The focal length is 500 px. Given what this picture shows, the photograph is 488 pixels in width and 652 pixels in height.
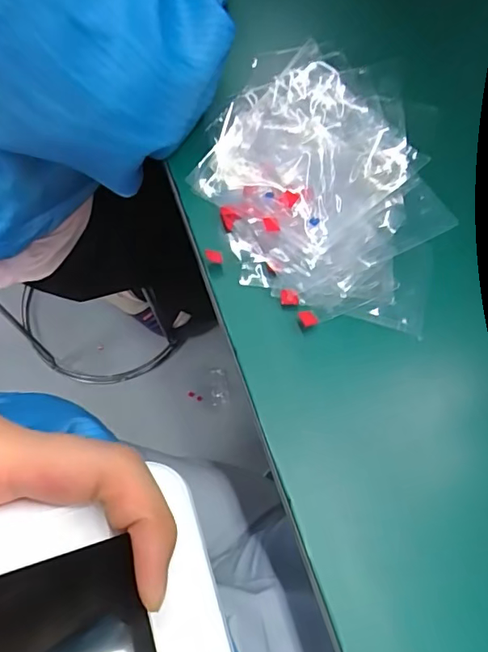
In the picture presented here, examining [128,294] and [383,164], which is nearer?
[383,164]

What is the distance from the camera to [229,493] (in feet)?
1.435

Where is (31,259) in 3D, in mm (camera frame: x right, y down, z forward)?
(-225, -70, 526)

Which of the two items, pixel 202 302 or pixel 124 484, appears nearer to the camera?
pixel 124 484

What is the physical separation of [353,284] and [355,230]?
0.031 metres

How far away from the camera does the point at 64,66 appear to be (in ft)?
0.821

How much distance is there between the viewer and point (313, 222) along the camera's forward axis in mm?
286

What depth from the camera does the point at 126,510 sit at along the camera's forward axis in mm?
138

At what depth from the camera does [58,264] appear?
54.1 centimetres

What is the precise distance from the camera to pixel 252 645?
0.308 meters

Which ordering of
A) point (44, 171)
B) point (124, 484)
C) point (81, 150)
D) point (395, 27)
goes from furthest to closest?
point (395, 27) > point (44, 171) > point (81, 150) > point (124, 484)

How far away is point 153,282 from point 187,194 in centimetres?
33.4

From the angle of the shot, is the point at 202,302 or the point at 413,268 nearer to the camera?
the point at 413,268

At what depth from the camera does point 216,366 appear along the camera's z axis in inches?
42.00

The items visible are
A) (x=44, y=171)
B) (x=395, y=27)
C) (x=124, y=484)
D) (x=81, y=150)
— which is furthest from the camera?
(x=395, y=27)

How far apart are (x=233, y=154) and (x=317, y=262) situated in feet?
0.295

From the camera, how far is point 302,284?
0.896ft

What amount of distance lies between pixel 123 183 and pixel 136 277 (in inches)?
11.06

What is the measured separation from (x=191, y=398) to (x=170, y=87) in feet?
2.750

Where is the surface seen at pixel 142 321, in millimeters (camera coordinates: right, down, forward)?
(-213, -9, 1044)

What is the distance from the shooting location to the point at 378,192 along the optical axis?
28.3cm

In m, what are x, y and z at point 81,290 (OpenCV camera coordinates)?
(-0.192, -0.042, 0.587)

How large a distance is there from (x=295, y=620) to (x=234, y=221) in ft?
0.808
